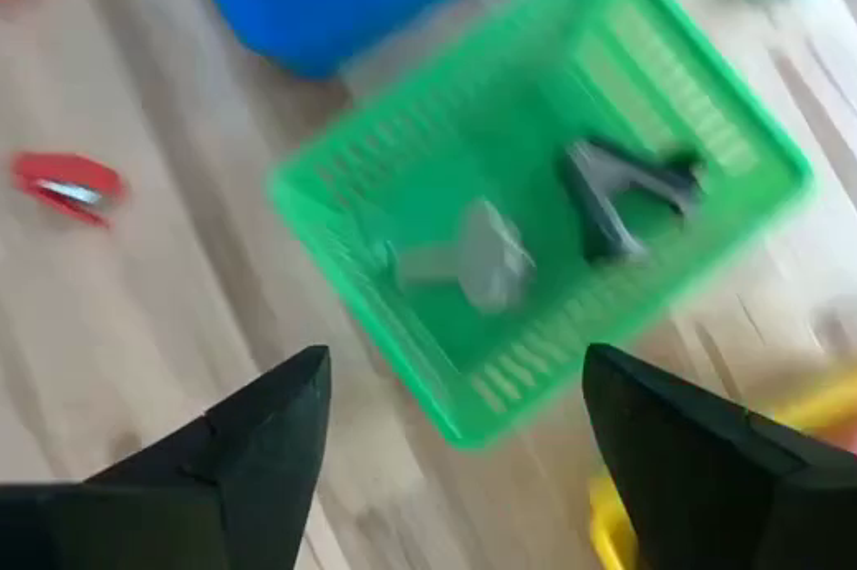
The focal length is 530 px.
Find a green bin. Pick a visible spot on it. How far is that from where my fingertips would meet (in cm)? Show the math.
Where the fingertips would meet: at (464, 366), depth ≈ 10.9 cm
Green bin: at (538, 208), depth ≈ 23.2 cm
Forward = object depth - fingertip depth = 23.2 - 10.9 = 12.3 cm
Right of the fingertips ≈ 4.4 cm
Down from the fingertips ≈ -4.8 cm
Straight-line distance = sqrt(forward^2 + right^2 + down^2) = sqrt(12.3^2 + 4.4^2 + (-4.8)^2) = 13.9 cm
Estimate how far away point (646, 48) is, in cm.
19.8
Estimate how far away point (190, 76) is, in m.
0.239
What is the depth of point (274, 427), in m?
0.074
